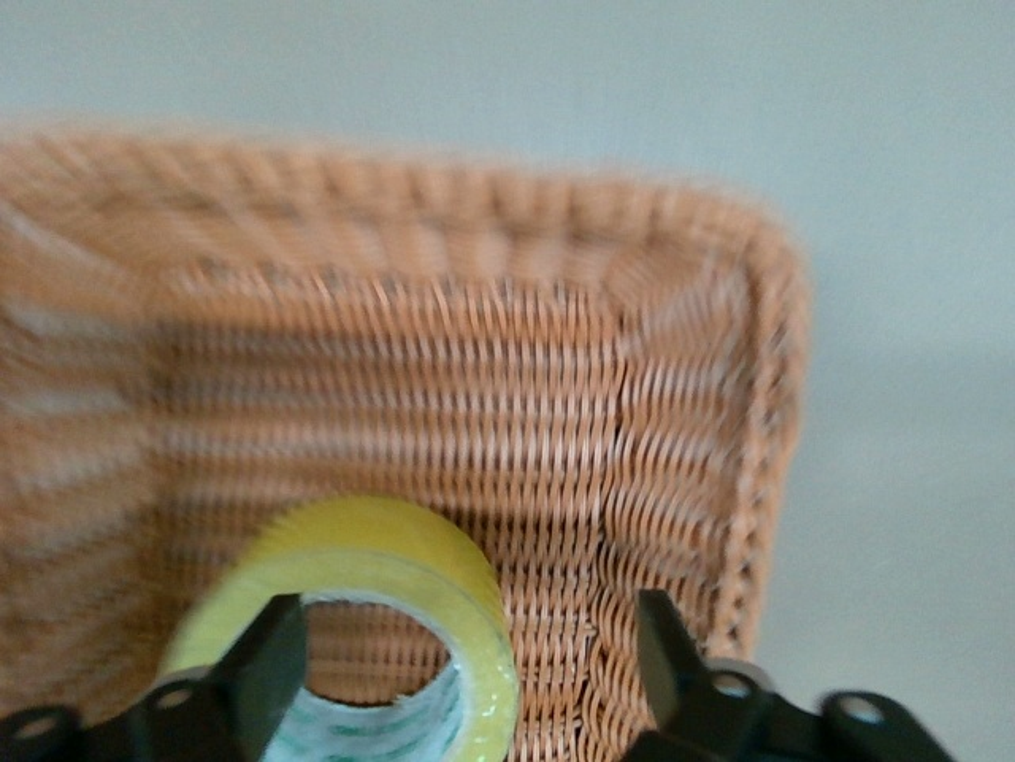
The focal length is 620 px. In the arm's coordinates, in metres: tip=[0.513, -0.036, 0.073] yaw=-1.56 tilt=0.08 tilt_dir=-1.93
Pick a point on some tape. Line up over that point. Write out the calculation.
Tape: at (398, 572)
Going straight down, the gripper lands at: (466, 512)
Offset right in the image ≈ -0.021 m
Offset up in the image ≈ 0.001 m
Image right, in the arm's axes = (cos(yaw), sin(yaw)) = (cos(-1.56), sin(-1.56)) = (0.011, -1.000)
Image up, in the arm's axes = (-sin(yaw), cos(yaw)) = (1.000, 0.011)
Move = offset right × image right + offset up × image up = -0.021 × (0.011, -1.000) + 0.001 × (1.000, 0.011) = (0.001, 0.021) m
Target = tip + move = (0.513, -0.036) + (0.001, 0.021) = (0.514, -0.015) m
Distance to move = √(0.001² + 0.021²) = 0.021 m
Already lined up (within 0.02 m)? 0.021 ≥ 0.02, so no
